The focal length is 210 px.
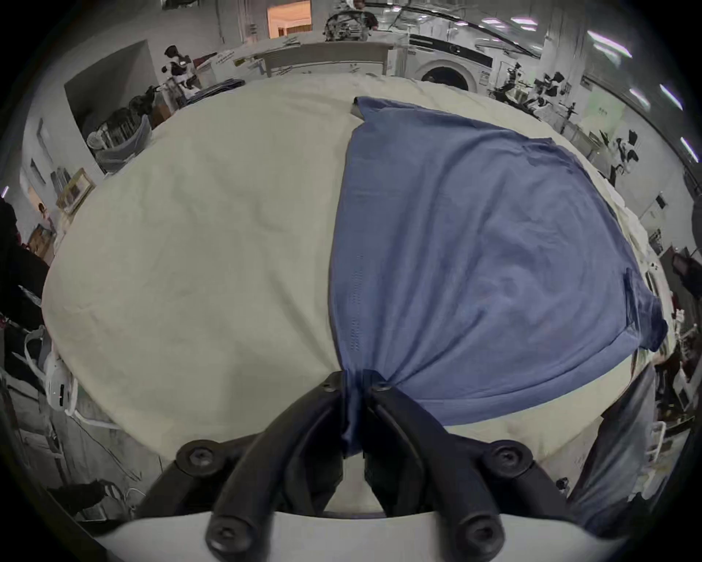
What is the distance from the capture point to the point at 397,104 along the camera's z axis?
253 millimetres

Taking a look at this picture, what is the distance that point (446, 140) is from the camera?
0.206 meters

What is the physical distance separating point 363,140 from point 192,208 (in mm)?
205

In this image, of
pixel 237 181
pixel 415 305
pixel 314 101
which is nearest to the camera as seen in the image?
pixel 415 305

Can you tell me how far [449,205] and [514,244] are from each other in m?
0.084

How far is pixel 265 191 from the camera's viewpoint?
0.575 feet

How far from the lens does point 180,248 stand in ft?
0.483

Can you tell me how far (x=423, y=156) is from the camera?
194 mm

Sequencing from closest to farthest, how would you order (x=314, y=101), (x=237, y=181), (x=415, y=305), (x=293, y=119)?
(x=415, y=305) < (x=237, y=181) < (x=293, y=119) < (x=314, y=101)

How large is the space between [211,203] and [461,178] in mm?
264

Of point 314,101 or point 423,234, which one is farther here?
point 314,101

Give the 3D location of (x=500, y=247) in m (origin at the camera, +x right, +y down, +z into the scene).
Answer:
(0.152, -0.035, 0.175)

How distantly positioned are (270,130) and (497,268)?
33.1 cm

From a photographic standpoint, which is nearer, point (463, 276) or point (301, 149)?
point (463, 276)

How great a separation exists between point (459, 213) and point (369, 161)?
0.338ft

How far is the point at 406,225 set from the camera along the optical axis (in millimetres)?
170

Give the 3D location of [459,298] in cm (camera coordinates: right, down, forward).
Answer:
(8.9, 1.4, 15.6)

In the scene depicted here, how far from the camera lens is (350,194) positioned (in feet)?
0.580

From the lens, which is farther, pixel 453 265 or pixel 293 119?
pixel 293 119

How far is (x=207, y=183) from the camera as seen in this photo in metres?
0.182

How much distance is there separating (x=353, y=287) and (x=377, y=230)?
0.053 m

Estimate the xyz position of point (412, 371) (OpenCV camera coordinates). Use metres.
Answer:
(0.044, 0.064, 0.136)

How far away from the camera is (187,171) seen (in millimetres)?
195
